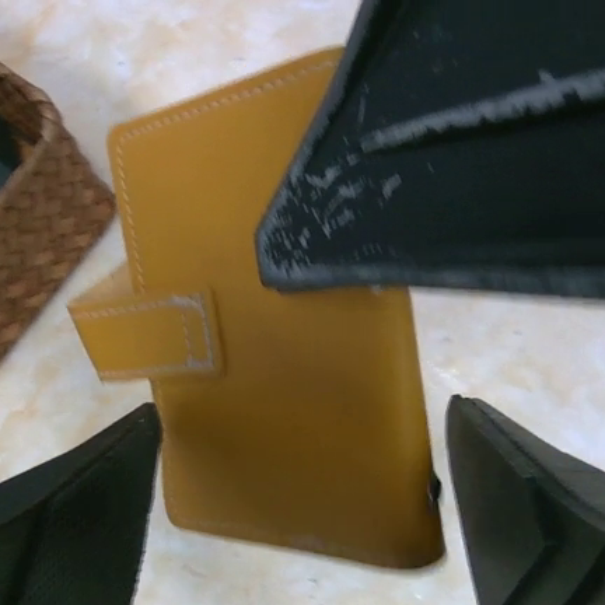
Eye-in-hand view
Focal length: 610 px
Quick sanity check: is the card holder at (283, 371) closer than 4 cm to the end effector tips?
A) Yes
B) No
A

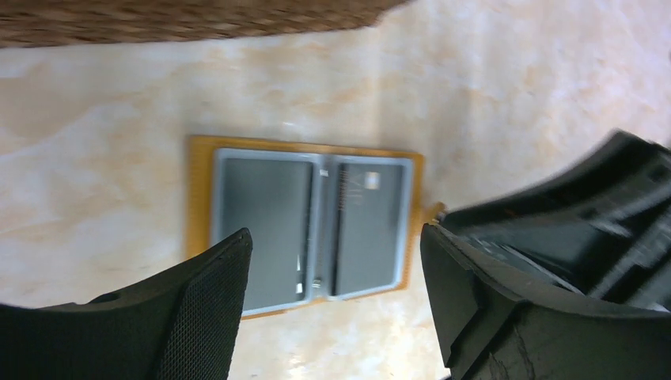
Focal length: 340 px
Quick sanity check: is the woven basket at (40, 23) closer than 9 cm to the end effector tips?
A) No
B) Yes
A

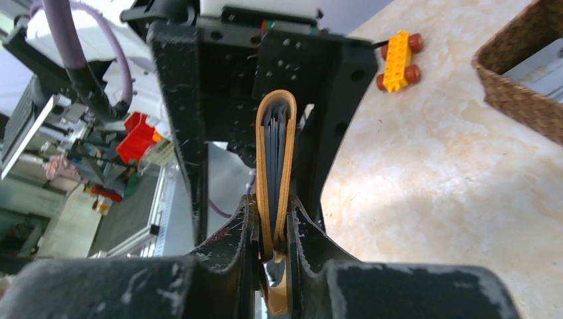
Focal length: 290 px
Quick sanity check: is the brown woven basket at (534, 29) closer than 20 cm to the end effector tips?
A) No
B) Yes
A

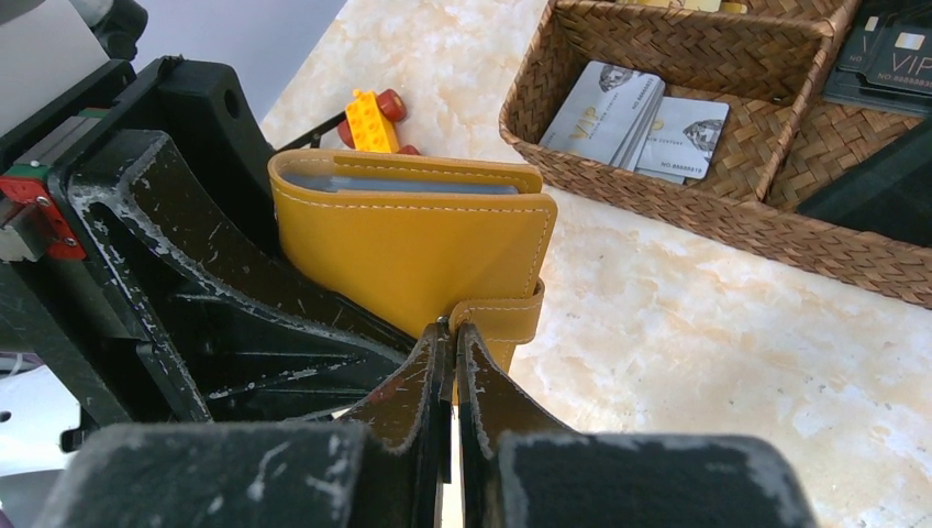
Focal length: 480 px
Quick sanity check: is the brown woven basket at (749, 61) closer than 13 cm to the end effector tips?
A) Yes
B) No
B

